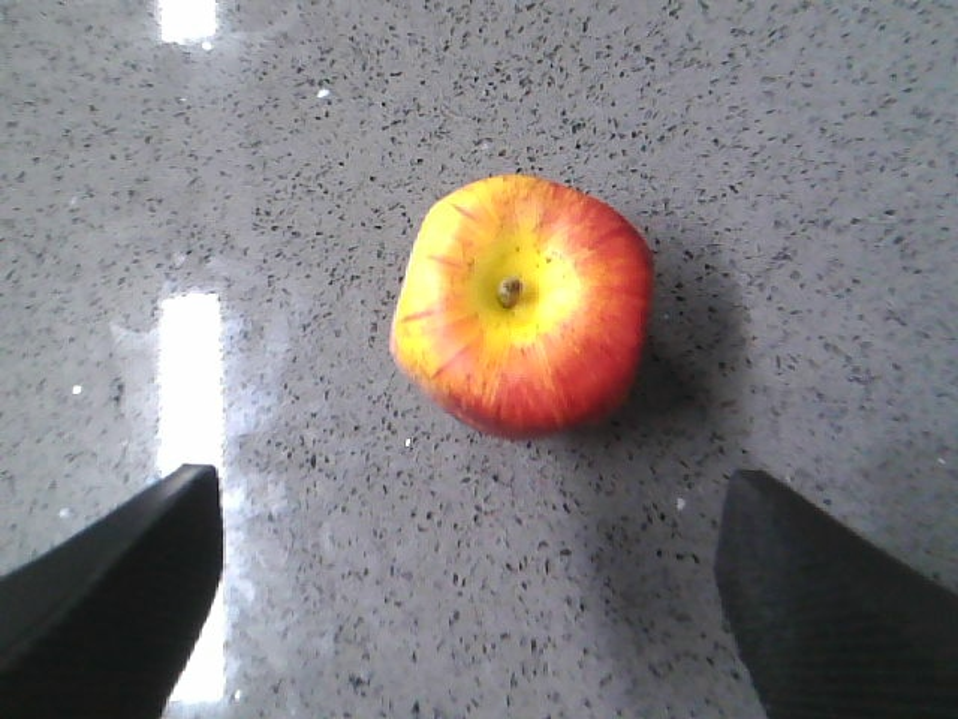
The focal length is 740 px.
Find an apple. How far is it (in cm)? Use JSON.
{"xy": [520, 321], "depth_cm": 17.7}
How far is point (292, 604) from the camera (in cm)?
23.4
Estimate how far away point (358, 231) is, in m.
0.26
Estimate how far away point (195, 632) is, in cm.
10.5
